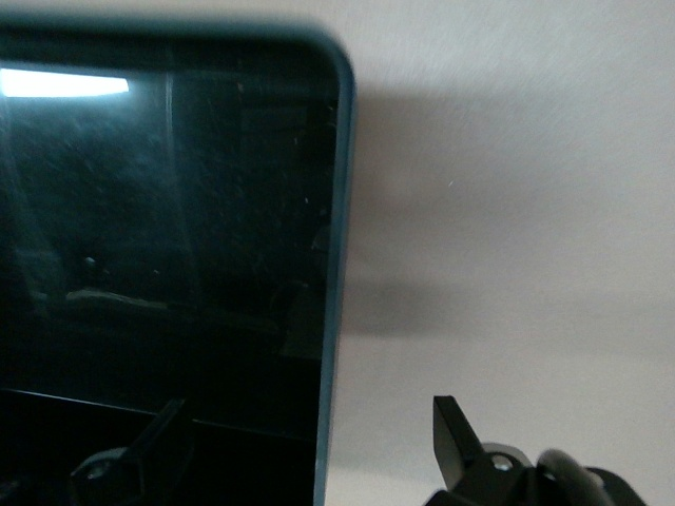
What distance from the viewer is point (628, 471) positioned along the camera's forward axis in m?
0.245

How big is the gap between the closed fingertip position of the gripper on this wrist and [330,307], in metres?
0.045

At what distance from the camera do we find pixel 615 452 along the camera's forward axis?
0.792ft

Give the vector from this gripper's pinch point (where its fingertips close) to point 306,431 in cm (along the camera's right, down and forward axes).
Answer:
(-1.1, 5.6, 10.3)

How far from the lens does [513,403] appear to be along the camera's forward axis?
238 millimetres

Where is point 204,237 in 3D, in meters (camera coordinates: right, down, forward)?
(-0.076, -0.009, 0.228)

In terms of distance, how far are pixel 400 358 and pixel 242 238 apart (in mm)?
114

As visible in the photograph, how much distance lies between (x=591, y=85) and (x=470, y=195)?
0.068 m

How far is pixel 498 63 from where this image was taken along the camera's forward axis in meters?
0.177

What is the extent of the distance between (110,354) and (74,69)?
6.81 inches

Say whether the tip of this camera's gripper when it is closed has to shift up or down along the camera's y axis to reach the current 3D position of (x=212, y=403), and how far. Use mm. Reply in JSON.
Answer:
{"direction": "down", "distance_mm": 39}

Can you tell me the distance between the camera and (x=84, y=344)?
0.267m

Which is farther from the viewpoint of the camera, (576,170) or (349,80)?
(576,170)

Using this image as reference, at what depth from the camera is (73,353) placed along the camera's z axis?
27.1 centimetres

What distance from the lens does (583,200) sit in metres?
0.192

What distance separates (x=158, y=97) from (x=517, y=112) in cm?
17.2

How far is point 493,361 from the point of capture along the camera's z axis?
0.754 ft

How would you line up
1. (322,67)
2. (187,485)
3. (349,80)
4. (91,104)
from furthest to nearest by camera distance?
(187,485) > (91,104) > (322,67) > (349,80)

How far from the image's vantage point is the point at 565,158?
0.613 feet

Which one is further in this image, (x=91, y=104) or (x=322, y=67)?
(x=91, y=104)

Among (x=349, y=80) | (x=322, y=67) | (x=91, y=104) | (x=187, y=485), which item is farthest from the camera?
(x=187, y=485)

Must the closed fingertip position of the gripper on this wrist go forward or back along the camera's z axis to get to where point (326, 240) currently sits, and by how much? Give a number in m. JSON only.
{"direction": "forward", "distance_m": 0.054}

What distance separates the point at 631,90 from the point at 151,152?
0.229 metres

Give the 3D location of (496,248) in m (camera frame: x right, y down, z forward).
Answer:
(0.079, -0.003, 0.206)

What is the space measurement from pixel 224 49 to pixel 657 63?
189 mm

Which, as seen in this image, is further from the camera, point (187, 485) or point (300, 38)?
point (187, 485)

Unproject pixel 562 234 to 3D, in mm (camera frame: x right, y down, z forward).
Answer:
(109, -10, 199)
